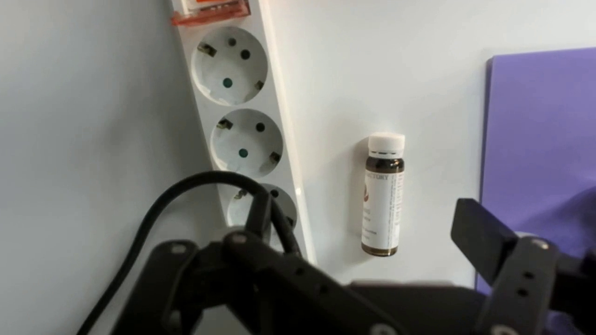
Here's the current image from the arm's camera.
Q1. From this photo, how wide is the small bottle? Use a full sentence.
A1. Side to side, the width of the small bottle is about 2.4 centimetres.

Q2. How far back from the lens is the small bottle? Use a full sentence.
A2. From the lens, the small bottle is about 21.4 centimetres away.

Q3. Guess the length of the small bottle. Use a full sentence.
A3. The overall length of the small bottle works out to 8.0 centimetres.

